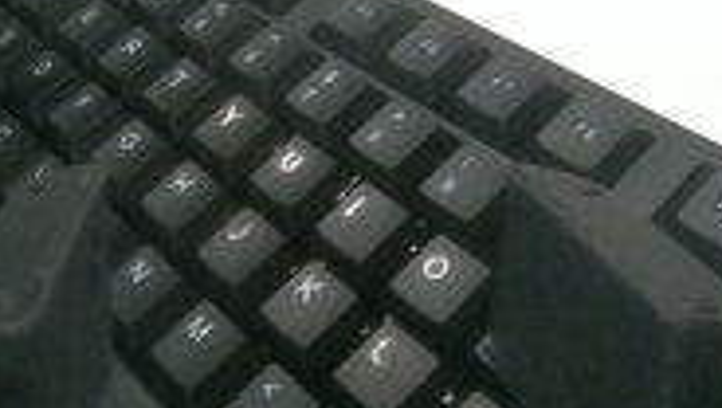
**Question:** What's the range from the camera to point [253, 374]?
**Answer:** 6.0 in

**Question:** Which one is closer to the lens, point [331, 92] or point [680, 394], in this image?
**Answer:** point [680, 394]

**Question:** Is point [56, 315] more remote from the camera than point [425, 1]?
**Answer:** no

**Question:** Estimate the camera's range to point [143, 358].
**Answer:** 6.2 in

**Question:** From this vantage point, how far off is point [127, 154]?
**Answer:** 7.1 in

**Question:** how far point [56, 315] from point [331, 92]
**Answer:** 4.7 in

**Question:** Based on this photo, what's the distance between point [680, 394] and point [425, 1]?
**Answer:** 5.4 in

